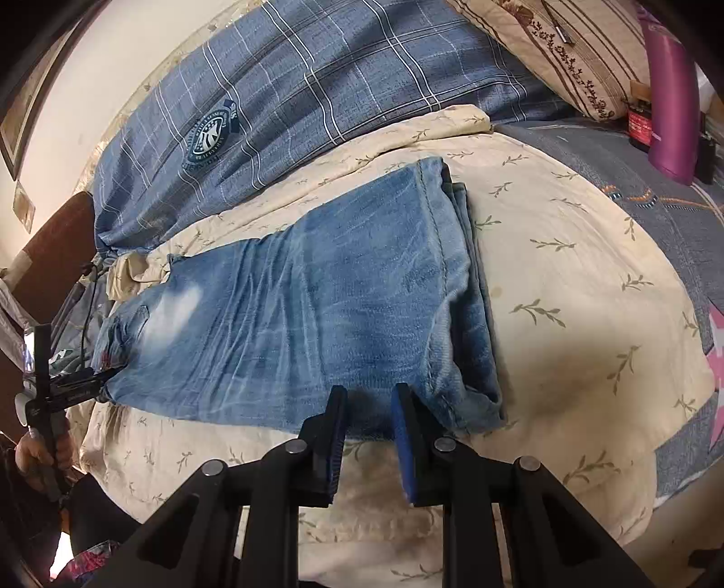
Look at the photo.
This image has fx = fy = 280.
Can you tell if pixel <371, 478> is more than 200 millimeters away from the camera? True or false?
false
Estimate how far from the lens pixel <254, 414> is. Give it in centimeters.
Looks like 14.4 centimeters.
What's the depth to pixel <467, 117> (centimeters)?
Its depth is about 24.3 centimeters.
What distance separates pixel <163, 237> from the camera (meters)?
Maybe 0.498 meters.
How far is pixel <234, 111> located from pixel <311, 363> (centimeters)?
50.6 centimeters or so.
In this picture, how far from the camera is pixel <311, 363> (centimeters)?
Depth: 14.1 centimeters.
